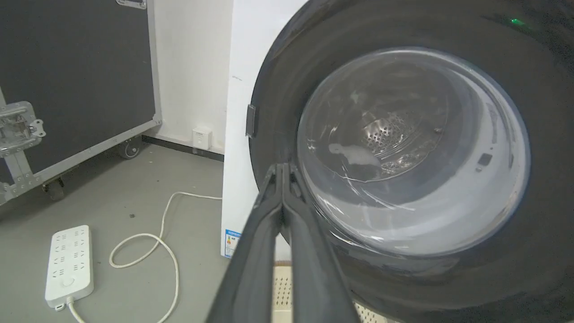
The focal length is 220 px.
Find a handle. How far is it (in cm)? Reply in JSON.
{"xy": [250, 120], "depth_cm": 40.4}
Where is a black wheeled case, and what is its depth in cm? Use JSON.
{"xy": [76, 67], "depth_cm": 66.2}
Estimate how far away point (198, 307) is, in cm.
53.5
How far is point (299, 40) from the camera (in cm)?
34.1
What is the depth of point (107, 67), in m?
0.771
